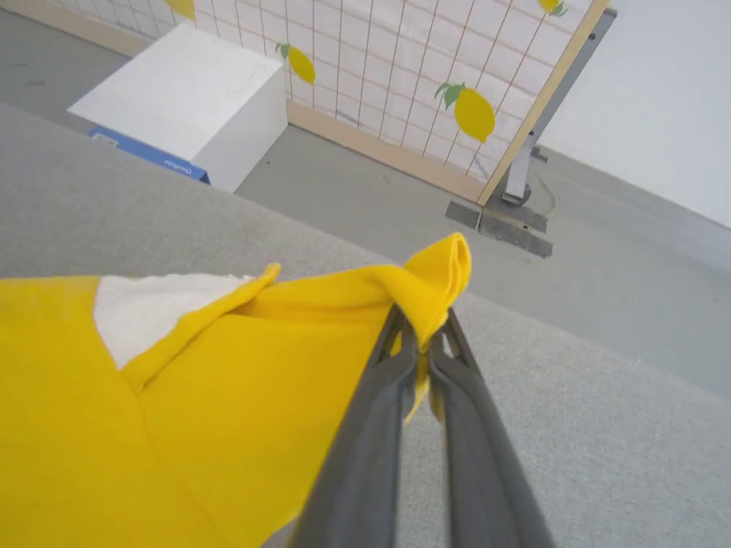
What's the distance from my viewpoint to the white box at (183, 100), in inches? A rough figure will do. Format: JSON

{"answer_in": 26}

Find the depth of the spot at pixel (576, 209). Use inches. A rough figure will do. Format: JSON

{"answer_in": 34}

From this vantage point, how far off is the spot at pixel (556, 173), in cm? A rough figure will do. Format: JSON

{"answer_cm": 90}

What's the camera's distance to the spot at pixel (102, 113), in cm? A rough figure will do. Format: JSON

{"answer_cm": 64}

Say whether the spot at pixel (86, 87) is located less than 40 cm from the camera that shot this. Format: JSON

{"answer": false}

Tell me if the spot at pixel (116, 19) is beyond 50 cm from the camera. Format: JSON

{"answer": true}

